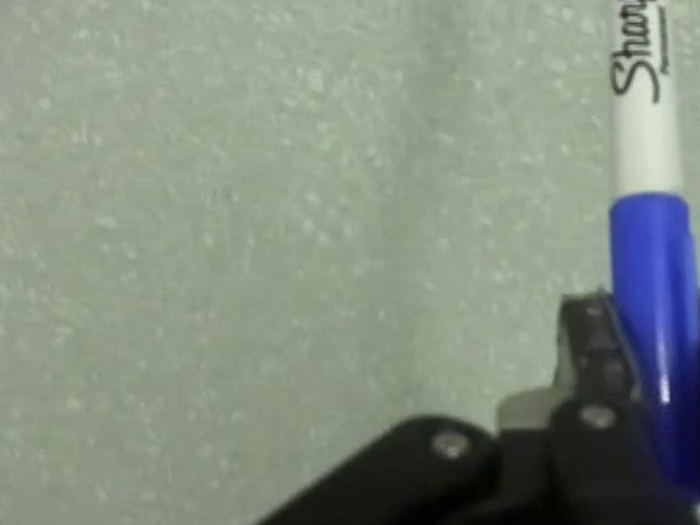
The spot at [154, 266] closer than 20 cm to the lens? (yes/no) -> No.
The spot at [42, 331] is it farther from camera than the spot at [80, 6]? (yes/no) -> Yes.
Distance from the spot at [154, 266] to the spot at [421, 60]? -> 12 cm.
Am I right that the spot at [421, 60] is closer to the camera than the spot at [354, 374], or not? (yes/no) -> Yes.
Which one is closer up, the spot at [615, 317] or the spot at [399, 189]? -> The spot at [615, 317].
